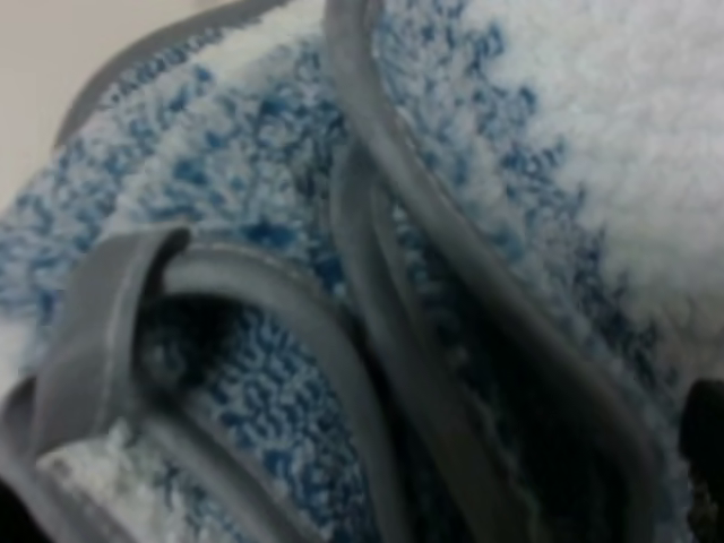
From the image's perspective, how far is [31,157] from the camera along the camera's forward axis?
131 mm

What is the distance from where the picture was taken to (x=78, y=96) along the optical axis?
0.135 metres

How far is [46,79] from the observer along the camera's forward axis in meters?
0.135

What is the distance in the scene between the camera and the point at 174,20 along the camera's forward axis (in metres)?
0.146

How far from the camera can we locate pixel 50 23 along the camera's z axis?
13.7 cm

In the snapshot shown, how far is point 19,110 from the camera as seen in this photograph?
0.132 m
